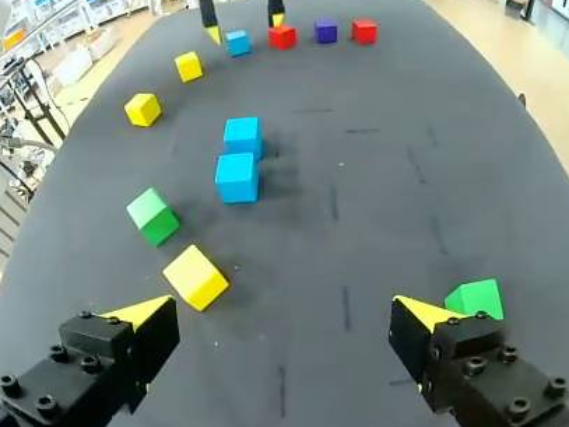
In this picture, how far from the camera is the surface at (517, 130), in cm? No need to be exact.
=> 27 centimetres, roughly.
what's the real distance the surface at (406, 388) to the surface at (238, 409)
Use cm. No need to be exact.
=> Somewhere around 11 centimetres.
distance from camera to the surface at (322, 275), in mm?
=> About 212 millimetres.
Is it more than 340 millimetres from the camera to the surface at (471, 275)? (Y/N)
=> N.
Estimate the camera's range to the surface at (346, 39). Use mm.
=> It's roughly 404 millimetres from the lens.
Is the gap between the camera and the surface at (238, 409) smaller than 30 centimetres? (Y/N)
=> Y.
